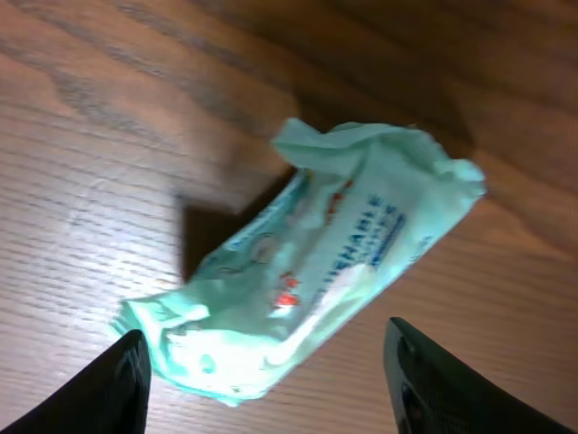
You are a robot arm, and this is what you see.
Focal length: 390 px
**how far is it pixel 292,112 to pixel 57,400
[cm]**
Somewhere around 10.6 cm.

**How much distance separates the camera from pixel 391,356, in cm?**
Roughly 9.3 cm.

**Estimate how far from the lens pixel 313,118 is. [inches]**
Its depth is about 5.4 in.

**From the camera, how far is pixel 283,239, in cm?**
Maybe 11.8 cm.

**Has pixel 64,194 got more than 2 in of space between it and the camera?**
Yes

